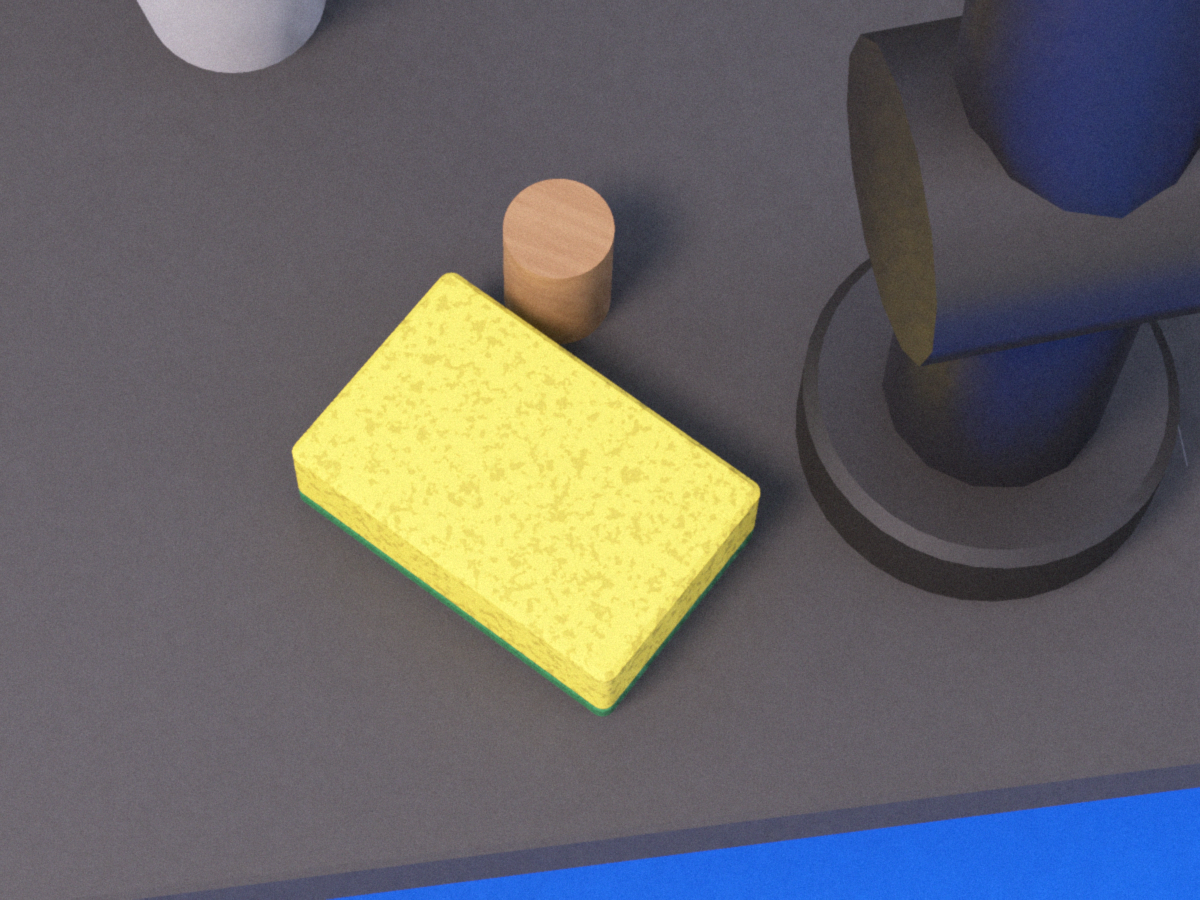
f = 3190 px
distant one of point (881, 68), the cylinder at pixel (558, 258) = cylinder at pixel (558, 258)
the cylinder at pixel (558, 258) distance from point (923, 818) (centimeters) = 19.3
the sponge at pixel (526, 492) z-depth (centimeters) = 89.9
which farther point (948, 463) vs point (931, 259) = point (948, 463)
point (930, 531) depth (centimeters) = 89.6
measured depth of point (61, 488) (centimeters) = 93.3
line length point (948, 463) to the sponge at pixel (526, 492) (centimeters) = 11.9
